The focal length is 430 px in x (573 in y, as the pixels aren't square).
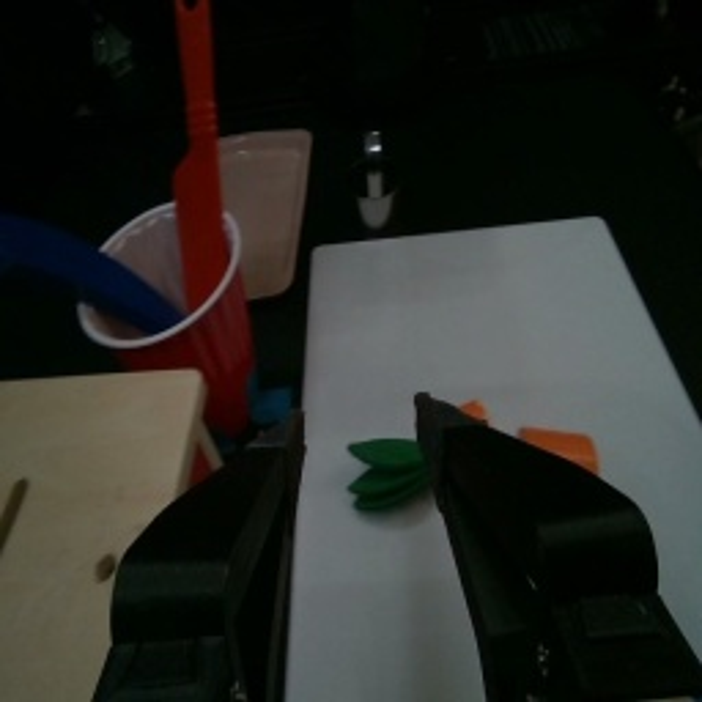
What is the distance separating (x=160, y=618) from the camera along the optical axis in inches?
2.71

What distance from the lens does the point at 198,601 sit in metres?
0.07

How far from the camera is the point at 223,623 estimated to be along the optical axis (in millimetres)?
69

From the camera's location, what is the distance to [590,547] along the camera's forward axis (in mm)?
72

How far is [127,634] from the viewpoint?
0.225ft

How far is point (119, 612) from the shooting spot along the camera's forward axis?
0.07m

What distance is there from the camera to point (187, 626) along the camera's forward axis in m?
0.07

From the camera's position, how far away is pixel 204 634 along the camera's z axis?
6.9 centimetres

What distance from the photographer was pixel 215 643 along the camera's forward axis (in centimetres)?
6.9
